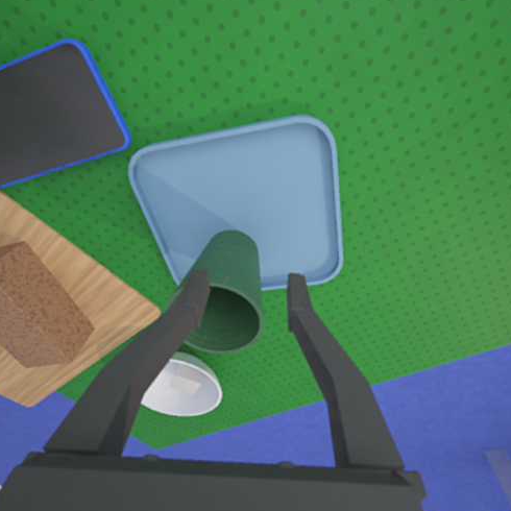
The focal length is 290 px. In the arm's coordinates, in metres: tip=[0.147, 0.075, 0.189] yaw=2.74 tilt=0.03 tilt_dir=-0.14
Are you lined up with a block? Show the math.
Block: pixel (187, 379)
Where the gripper would land: (261, 204)
Error right in the image ≈ -0.085 m
Error up in the image ≈ -0.228 m
Image right, in the arm's axes = (cos(yaw), sin(yaw)) = (cos(2.74), sin(2.74)) = (-0.920, 0.391)
Image up, in the arm's axes = (-sin(yaw), cos(yaw)) = (-0.391, -0.920)
Move = error right · image right + error up · image up = -0.085 · (-0.920, 0.391) + (-0.228) · (-0.391, -0.920) = (0.167, 0.177) m
Target = tip + move = (0.147, 0.075) + (0.167, 0.177) = (0.314, 0.252) m
Distance to move = √(0.167² + 0.177²) = 0.243 m
Lined up (within 0.02 m)? 0.243 ≥ 0.02, so no
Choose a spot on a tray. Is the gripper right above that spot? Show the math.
Tray: pixel (247, 196)
Where the gripper would land: (261, 204)
Error right in the image ≈ -0.012 m
Error up in the image ≈ 0.007 m
Image right, in the arm's axes = (cos(yaw), sin(yaw)) = (cos(2.74), sin(2.74)) = (-0.920, 0.391)
Image up, in the arm's axes = (-sin(yaw), cos(yaw)) = (-0.391, -0.920)
Move = error right · image right + error up · image up = -0.012 · (-0.920, 0.391) + 0.007 · (-0.391, -0.920) = (0.008, -0.011) m
Target = tip + move = (0.147, 0.075) + (0.008, -0.011) = (0.155, 0.064) m
Distance to move = √(0.008² + (-0.011)²) = 0.014 m
Lined up (within 0.02 m)? 0.014 < 0.02, so yes
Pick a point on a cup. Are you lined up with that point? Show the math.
Cup: pixel (223, 306)
Where the gripper would land: (261, 204)
Error right in the image ≈ -0.028 m
Error up in the image ≈ -0.078 m
Image right, in the arm's axes = (cos(yaw), sin(yaw)) = (cos(2.74), sin(2.74)) = (-0.920, 0.391)
Image up, in the arm's axes = (-sin(yaw), cos(yaw)) = (-0.391, -0.920)
Move = error right · image right + error up · image up = -0.028 · (-0.920, 0.391) + (-0.078) · (-0.391, -0.920) = (0.056, 0.061) m
Target = tip + move = (0.147, 0.075) + (0.056, 0.061) = (0.203, 0.136) m
Distance to move = √(0.056² + 0.061²) = 0.083 m
Lined up (within 0.02 m)? 0.083 ≥ 0.02, so no
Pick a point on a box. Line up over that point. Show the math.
Box: pixel (26, 307)
Where the gripper would land: (261, 204)
Error right in the image ≈ -0.218 m
Error up in the image ≈ -0.099 m
Image right, in the arm's axes = (cos(yaw), sin(yaw)) = (cos(2.74), sin(2.74)) = (-0.920, 0.391)
Image up, in the arm's axes = (-sin(yaw), cos(yaw)) = (-0.391, -0.920)
Move = error right · image right + error up · image up = -0.218 · (-0.920, 0.391) + (-0.099) · (-0.391, -0.920) = (0.239, 0.006) m
Target = tip + move = (0.147, 0.075) + (0.239, 0.006) = (0.386, 0.081) m
Distance to move = √(0.239² + 0.006²) = 0.239 m
Lined up before the move (within 0.02 m)? 0.239 ≥ 0.02, so no
